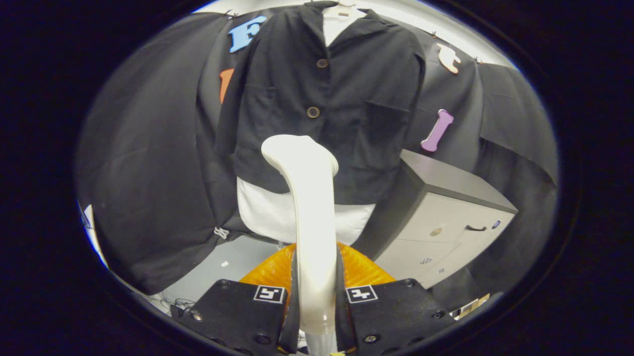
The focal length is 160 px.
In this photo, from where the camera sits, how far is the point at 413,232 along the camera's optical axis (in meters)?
0.299

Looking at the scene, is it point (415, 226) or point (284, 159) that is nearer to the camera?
point (284, 159)

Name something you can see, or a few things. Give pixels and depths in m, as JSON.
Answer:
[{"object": "black shirt", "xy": [325, 95], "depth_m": 0.260}, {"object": "steamer", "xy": [307, 197], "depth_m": 0.119}]

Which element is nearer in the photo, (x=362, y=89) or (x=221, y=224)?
(x=362, y=89)

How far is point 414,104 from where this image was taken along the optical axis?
28.1 cm

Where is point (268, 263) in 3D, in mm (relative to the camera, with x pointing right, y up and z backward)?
(-35, -69, -97)

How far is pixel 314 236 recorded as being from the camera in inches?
4.21

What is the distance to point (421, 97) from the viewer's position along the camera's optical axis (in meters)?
0.609

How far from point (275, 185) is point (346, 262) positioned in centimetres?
25.2

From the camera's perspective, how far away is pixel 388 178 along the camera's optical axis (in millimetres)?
337

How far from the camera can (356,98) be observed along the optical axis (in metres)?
0.263

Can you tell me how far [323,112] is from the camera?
27.2 centimetres

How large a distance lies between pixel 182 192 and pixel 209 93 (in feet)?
2.236

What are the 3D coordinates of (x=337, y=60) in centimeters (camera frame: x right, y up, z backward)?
(3.8, 26.0, -22.9)

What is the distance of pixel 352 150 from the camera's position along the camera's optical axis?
1.005 feet

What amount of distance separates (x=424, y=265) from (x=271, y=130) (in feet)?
1.929

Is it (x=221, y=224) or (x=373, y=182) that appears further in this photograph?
(x=221, y=224)

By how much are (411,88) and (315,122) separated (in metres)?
0.228
